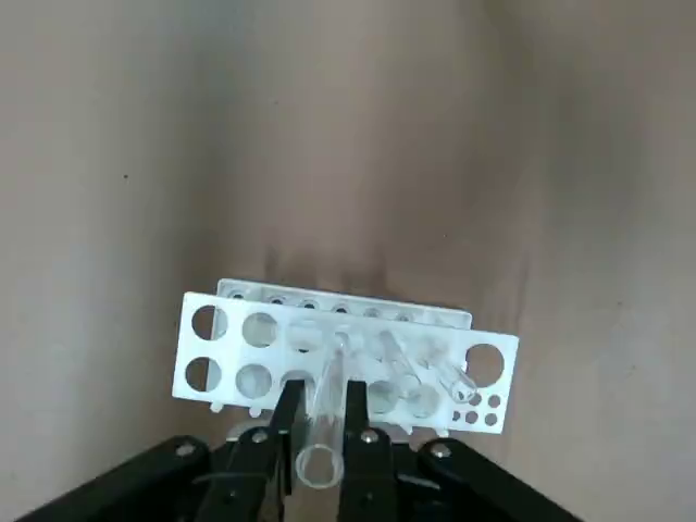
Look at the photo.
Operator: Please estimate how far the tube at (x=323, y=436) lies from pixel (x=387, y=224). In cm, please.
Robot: ~25.6 cm
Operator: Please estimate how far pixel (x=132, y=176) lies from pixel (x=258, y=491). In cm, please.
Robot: ~33.4 cm
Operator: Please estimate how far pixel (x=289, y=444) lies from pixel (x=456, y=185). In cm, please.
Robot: ~29.7 cm
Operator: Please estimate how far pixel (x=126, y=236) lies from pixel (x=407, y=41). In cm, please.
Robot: ~28.9 cm
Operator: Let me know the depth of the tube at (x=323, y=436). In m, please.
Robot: Close to 0.131 m.
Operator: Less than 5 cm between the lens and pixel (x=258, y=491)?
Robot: no
